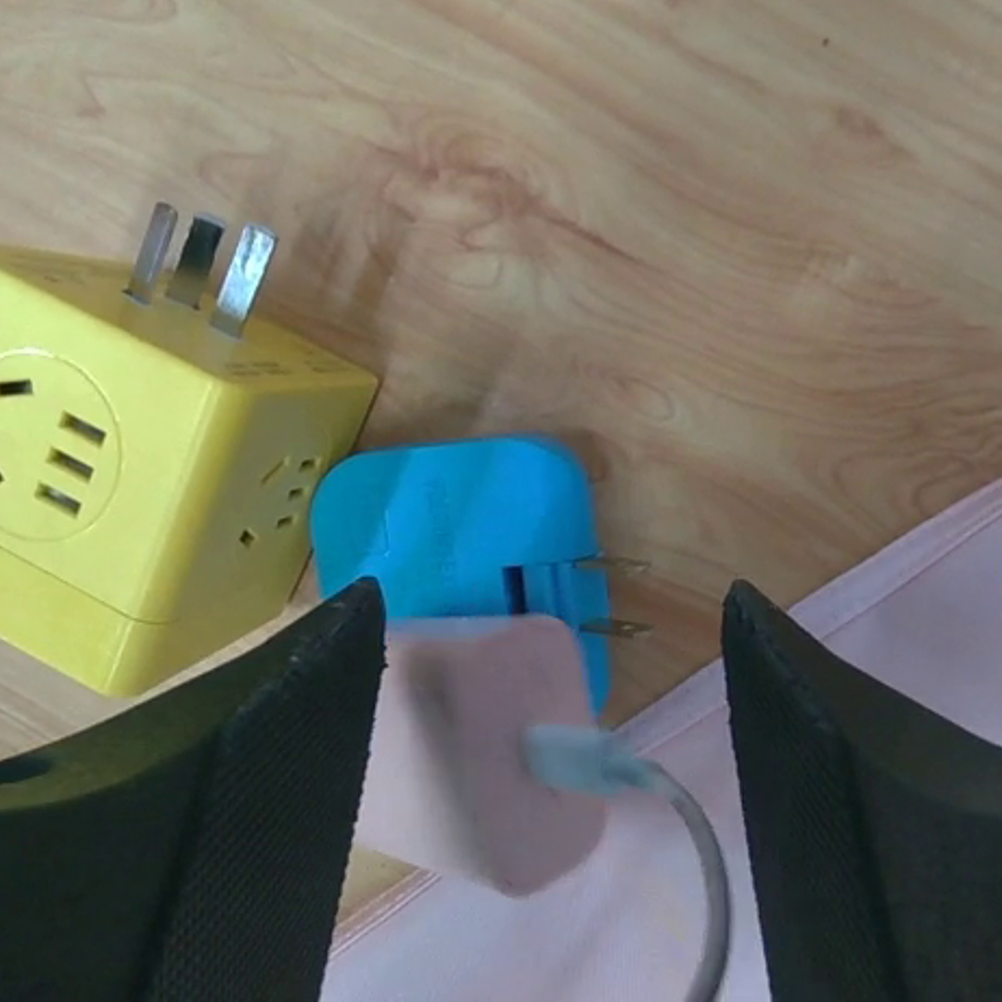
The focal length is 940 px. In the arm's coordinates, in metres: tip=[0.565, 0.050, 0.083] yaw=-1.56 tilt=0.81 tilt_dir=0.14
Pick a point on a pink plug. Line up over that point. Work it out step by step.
Pink plug: pixel (460, 816)
Spot straight below the gripper: (584, 564)
Gap right in the image ≈ -0.012 m
Gap up in the image ≈ -0.032 m
Image right, in the arm's axes = (cos(yaw), sin(yaw)) = (cos(-1.56), sin(-1.56)) = (0.011, -1.000)
Image up, in the arm's axes = (-sin(yaw), cos(yaw)) = (1.000, 0.011)
Move = gap right × image right + gap up × image up = -0.012 × (0.011, -1.000) + (-0.032) × (1.000, 0.011) = (-0.032, 0.012) m
Target = tip + move = (0.565, 0.050) + (-0.032, 0.012) = (0.533, 0.062) m
Length of the move = √((-0.032)² + 0.012²) = 0.034 m
Lined up before the move (within 0.02 m)? 0.034 ≥ 0.02, so no
